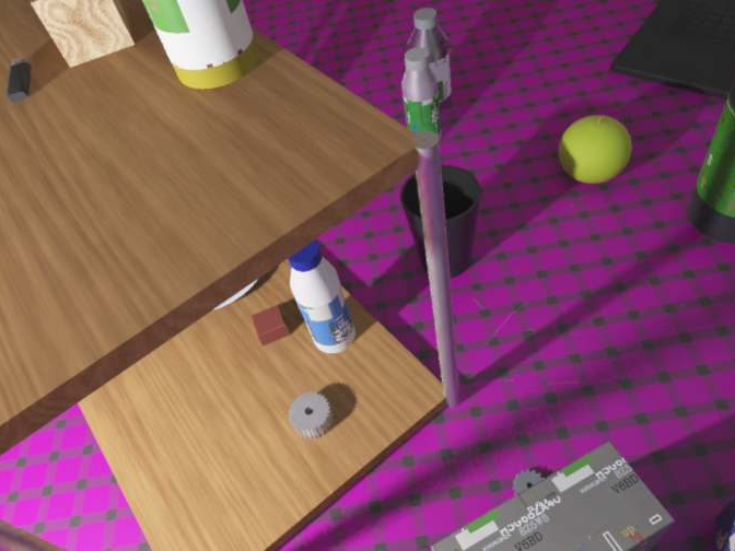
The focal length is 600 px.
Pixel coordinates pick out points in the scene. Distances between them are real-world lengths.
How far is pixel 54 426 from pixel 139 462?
0.132m

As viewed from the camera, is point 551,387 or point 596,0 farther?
point 596,0

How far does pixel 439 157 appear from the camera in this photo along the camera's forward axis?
1.135ft

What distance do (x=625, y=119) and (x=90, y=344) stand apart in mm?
739

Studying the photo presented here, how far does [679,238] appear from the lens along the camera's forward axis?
672mm

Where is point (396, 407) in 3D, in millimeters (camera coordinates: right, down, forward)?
(28, 128, 583)

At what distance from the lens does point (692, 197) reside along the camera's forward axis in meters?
0.674

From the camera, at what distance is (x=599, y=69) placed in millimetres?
874

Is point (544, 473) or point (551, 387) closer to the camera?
point (544, 473)

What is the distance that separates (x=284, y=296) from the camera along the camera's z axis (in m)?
0.688

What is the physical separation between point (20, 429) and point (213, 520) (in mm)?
308

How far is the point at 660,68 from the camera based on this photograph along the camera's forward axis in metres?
0.836

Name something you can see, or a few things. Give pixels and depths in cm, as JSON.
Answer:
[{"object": "block", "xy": [270, 325], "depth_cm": 64.0}, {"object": "USB stick", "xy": [19, 79], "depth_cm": 43.9}, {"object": "bottle", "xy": [321, 300], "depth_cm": 55.8}, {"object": "gear", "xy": [311, 415], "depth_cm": 57.0}]

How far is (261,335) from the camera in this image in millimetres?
635

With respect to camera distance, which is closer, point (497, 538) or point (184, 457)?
point (497, 538)

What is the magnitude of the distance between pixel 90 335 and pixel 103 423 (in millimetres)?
381

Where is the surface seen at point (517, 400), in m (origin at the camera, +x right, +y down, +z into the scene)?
(0.146, 0.122, 0.586)

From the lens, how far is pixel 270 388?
2.026 feet
